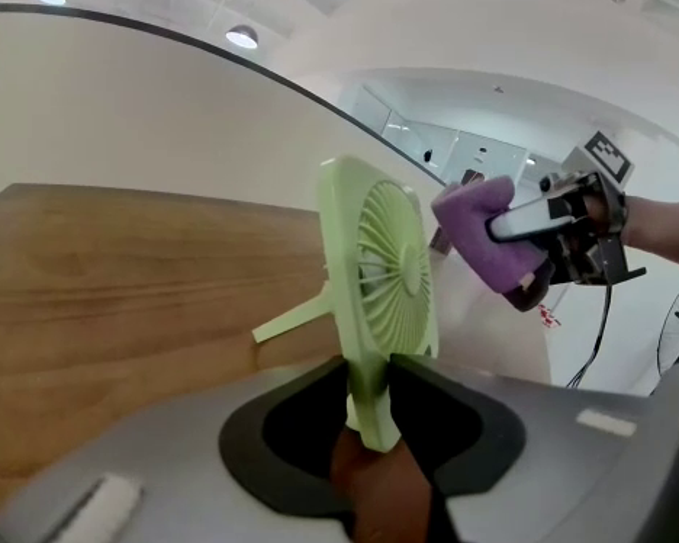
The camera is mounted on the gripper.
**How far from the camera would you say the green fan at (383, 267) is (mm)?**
113 millimeters

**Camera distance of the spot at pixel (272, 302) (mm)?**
209 millimeters

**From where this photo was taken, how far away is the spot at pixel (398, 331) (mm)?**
115 millimeters

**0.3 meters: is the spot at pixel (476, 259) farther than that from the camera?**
no

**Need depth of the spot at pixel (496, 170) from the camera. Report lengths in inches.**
109 inches

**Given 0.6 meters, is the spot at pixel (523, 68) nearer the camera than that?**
no

